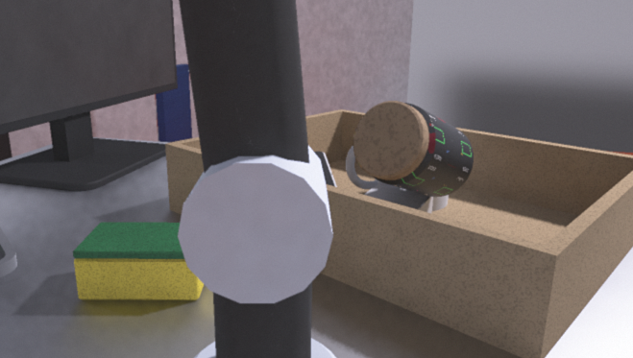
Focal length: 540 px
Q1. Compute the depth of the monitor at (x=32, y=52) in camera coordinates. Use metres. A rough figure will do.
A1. 0.64

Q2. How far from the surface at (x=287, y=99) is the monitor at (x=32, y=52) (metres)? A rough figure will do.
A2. 0.54

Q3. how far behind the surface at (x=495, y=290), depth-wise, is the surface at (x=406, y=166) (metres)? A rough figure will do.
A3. 0.09

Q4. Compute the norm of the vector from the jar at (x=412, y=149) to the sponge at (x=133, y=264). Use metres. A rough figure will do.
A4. 0.24

